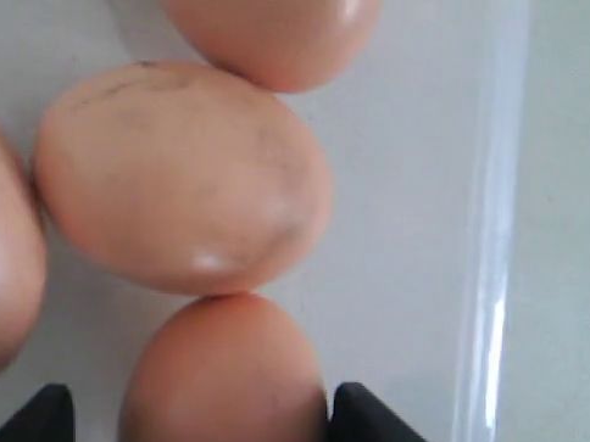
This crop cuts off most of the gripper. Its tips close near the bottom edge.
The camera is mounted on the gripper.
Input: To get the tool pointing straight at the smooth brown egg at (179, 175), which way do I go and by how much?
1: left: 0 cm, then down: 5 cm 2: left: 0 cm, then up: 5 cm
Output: 2
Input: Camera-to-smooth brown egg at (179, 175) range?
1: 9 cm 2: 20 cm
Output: 1
